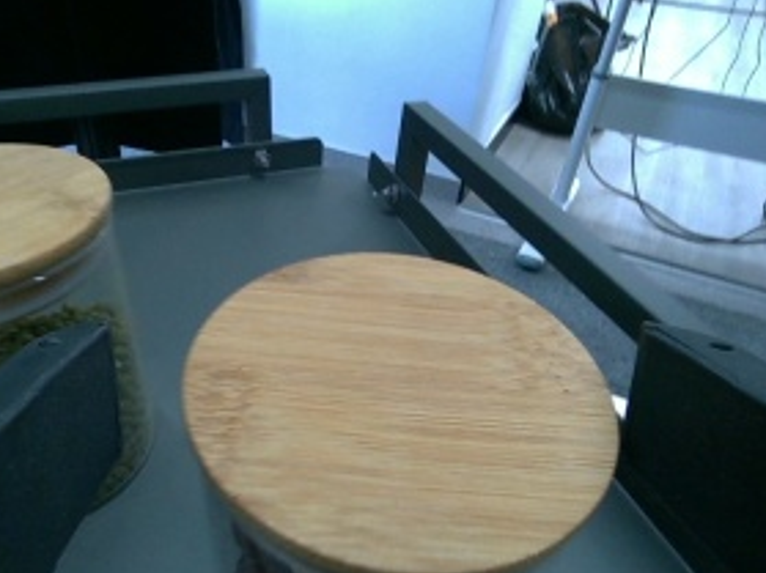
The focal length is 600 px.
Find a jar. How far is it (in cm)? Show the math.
Position in the image: (402, 418)
Edges: (196, 446), (616, 446)
Apparent span = 616 - 196 = 420 px
Physical span: about 5.7 cm
Distance from the camera = focal length * physical span / apparent span = 600 * 5.7 / 420 = 8.1 cm
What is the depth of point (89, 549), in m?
0.165
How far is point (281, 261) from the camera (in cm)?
27.5
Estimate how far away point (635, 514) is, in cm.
17.7
